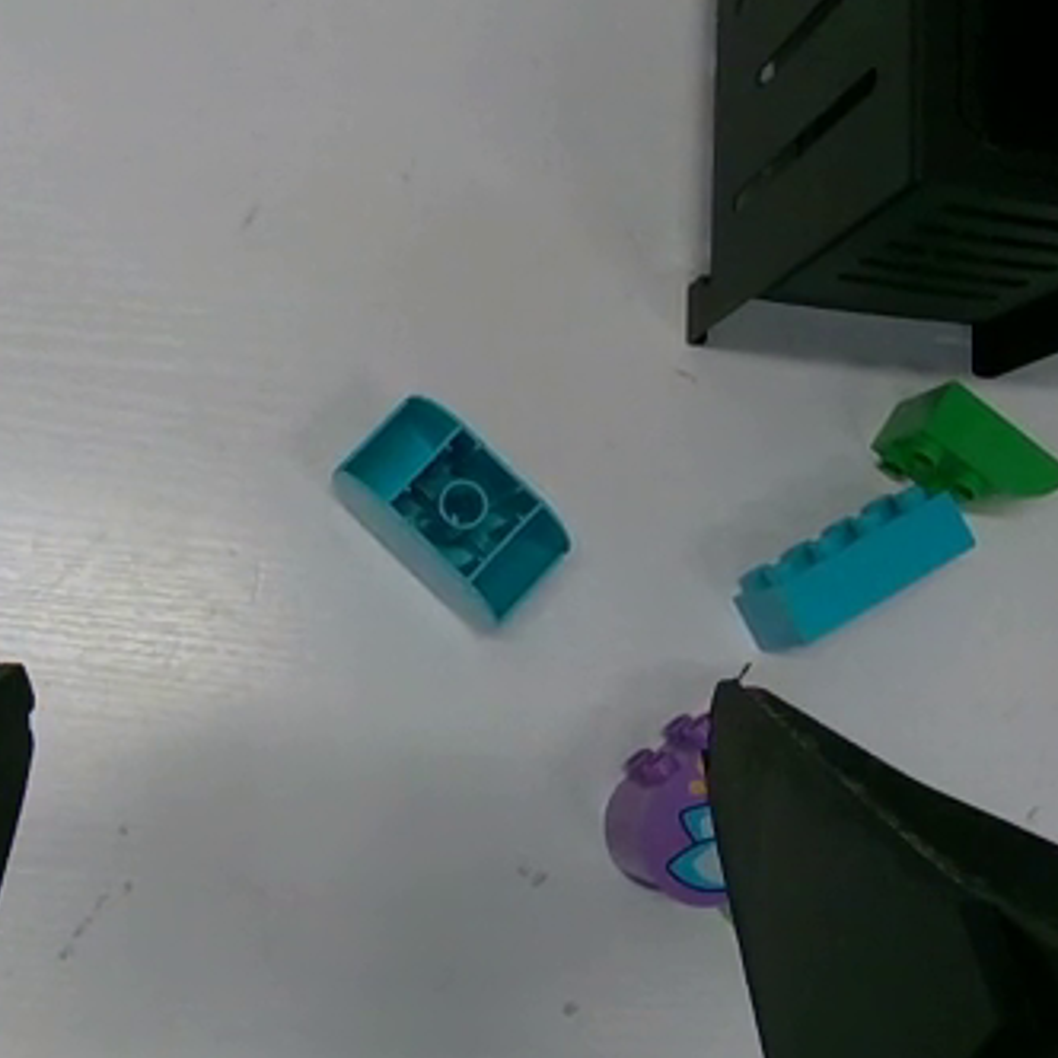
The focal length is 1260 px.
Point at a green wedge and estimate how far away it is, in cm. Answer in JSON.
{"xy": [970, 444], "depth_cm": 37.3}
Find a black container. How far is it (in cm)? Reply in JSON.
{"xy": [1018, 58], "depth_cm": 34.4}
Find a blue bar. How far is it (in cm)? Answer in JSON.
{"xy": [852, 568], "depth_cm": 36.2}
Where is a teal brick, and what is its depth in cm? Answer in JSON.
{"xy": [454, 508], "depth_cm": 34.9}
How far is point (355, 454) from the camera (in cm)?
34.7
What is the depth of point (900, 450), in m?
0.389
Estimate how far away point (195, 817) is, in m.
0.355
